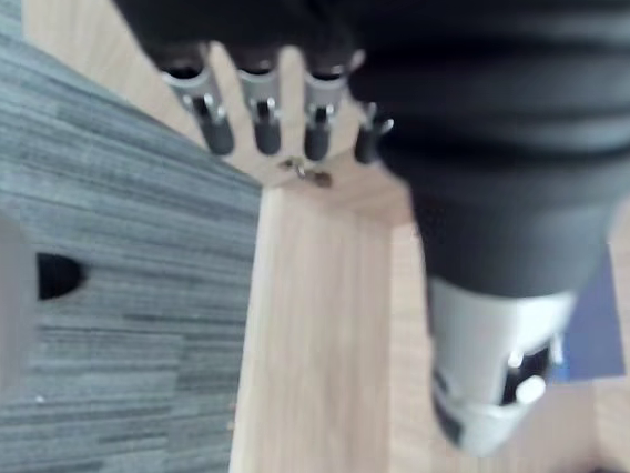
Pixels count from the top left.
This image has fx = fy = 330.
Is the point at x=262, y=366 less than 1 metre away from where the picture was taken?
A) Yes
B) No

A)

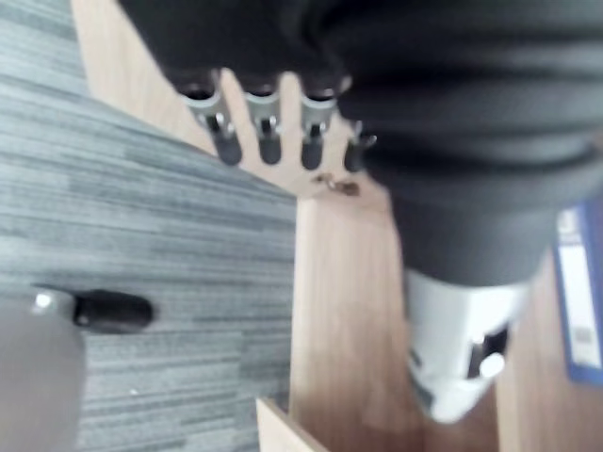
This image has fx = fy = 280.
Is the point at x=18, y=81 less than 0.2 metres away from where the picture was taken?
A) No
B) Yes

A)

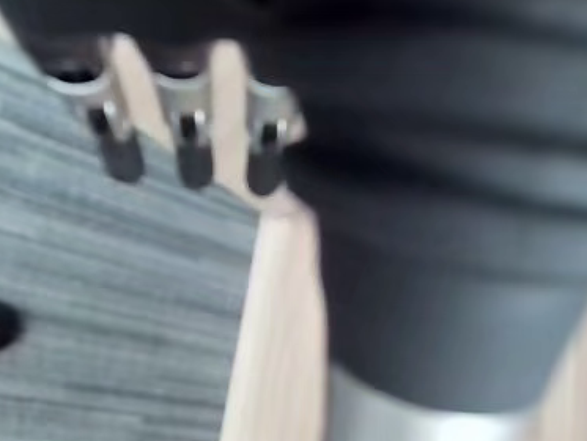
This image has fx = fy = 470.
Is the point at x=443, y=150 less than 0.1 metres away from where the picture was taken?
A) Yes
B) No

A)

